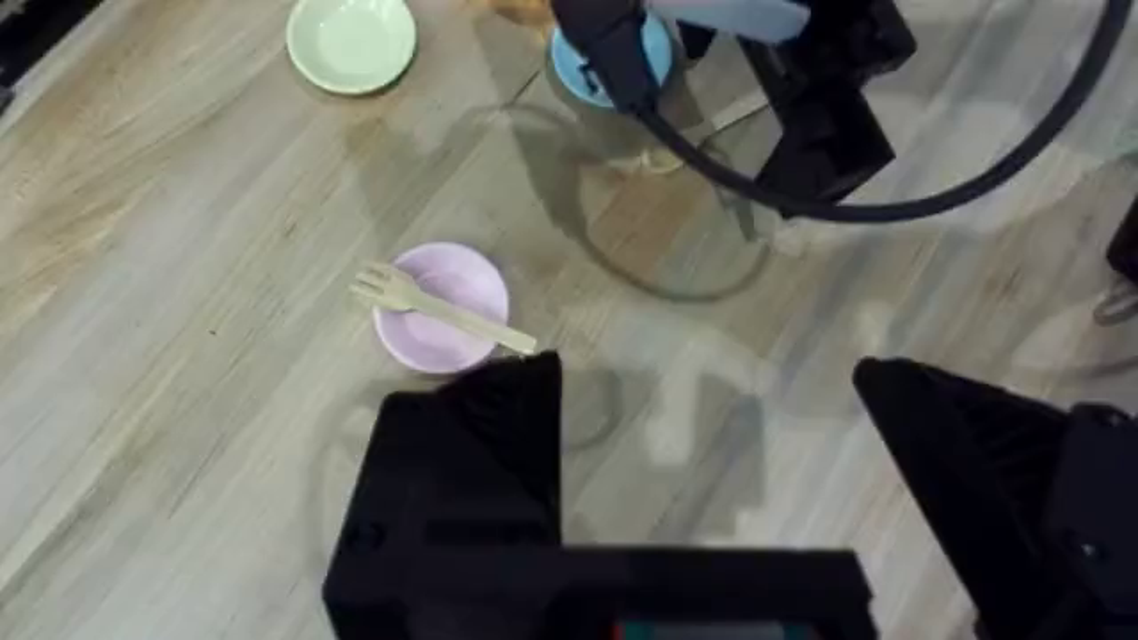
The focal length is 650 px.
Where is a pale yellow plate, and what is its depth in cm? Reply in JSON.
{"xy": [349, 34], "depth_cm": 41.6}
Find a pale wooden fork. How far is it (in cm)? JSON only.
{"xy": [384, 285], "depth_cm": 37.7}
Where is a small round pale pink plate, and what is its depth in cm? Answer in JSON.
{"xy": [452, 272], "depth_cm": 39.2}
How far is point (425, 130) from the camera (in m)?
0.41
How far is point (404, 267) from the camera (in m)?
0.39
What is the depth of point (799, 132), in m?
0.30
